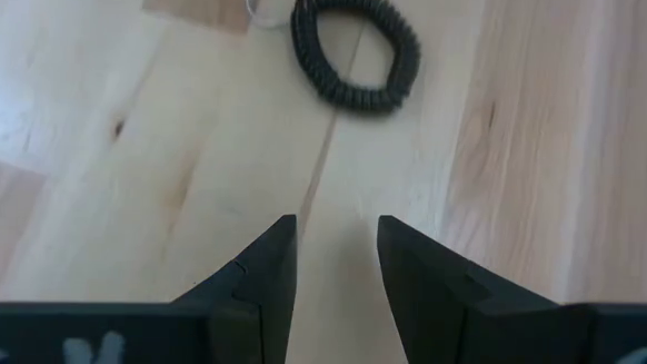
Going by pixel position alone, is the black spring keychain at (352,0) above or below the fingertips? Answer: The black spring keychain at (352,0) appears above the fingertips in the shot.
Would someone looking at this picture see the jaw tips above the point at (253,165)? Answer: No.
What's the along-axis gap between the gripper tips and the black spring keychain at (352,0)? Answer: I'd say 58 millimeters.
